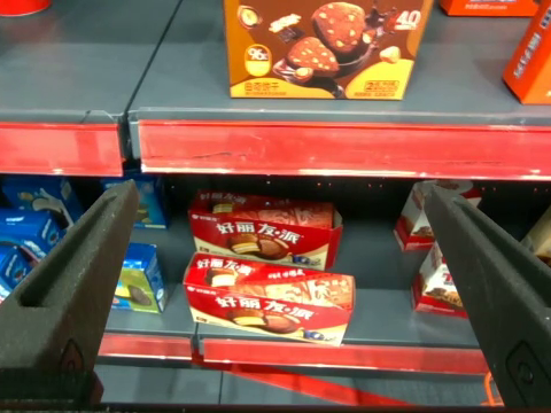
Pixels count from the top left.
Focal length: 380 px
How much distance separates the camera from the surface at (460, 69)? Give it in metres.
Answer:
0.320 metres from the camera.
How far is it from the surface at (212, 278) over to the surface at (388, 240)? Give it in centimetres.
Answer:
Estimated: 33.4 centimetres.
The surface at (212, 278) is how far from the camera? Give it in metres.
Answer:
That's 0.500 metres.
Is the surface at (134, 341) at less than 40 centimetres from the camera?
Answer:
no
